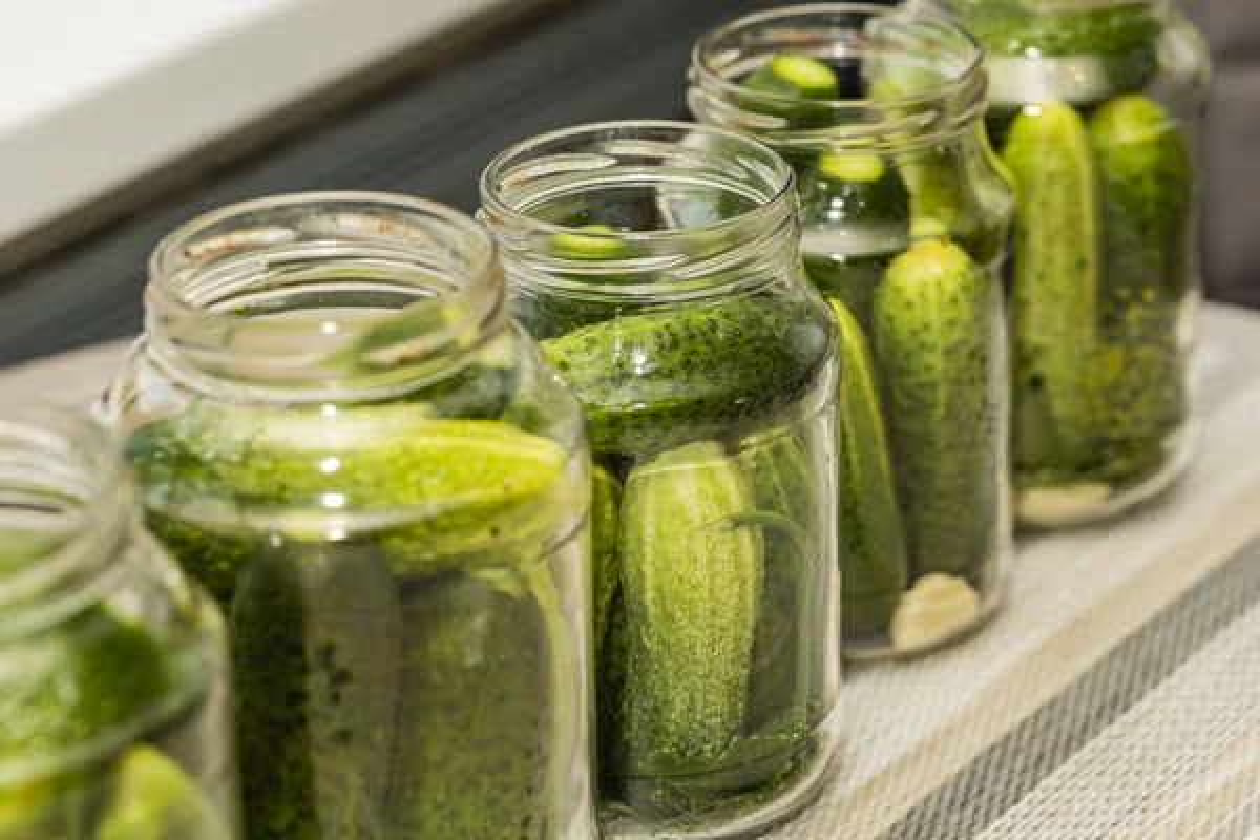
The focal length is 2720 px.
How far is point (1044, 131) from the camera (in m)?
0.79
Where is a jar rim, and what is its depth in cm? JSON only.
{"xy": [322, 263], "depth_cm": 65.5}
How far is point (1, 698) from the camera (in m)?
0.54
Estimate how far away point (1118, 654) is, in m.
0.79
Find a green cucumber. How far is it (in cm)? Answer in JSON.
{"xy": [1141, 280], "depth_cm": 81.6}
